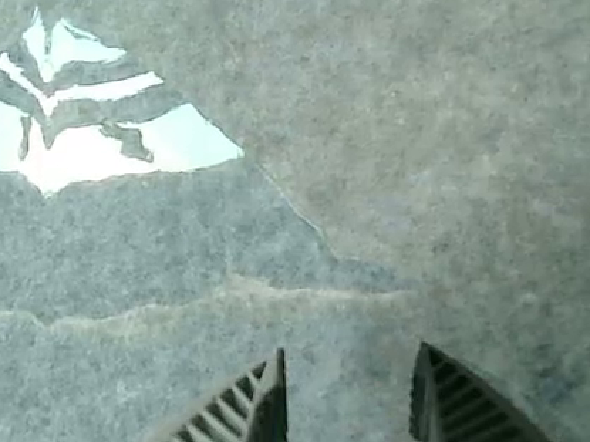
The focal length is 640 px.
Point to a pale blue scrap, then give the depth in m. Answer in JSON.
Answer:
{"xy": [86, 137], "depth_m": 0.182}

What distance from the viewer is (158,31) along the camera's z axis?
18.1 centimetres

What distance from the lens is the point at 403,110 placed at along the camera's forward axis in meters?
0.152

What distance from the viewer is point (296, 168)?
0.158 meters

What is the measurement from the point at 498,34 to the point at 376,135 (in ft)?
0.117

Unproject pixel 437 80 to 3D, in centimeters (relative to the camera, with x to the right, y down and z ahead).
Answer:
(3.3, -3.3, 15.1)

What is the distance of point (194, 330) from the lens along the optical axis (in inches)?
6.20

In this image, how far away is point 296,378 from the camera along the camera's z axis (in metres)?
0.146

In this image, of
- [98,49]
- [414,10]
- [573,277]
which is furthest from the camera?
[98,49]

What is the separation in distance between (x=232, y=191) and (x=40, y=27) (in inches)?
3.23

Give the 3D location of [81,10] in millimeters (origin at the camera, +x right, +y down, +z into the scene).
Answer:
(-60, -59, 192)

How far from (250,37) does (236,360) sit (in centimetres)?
8.3

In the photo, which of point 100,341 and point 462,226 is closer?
point 462,226

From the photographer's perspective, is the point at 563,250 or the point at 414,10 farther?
the point at 414,10

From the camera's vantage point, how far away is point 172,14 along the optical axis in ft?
0.595

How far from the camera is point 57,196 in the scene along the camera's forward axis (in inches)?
7.10

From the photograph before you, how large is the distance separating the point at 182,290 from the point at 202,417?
0.058 meters

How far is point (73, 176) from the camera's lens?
18.0 cm
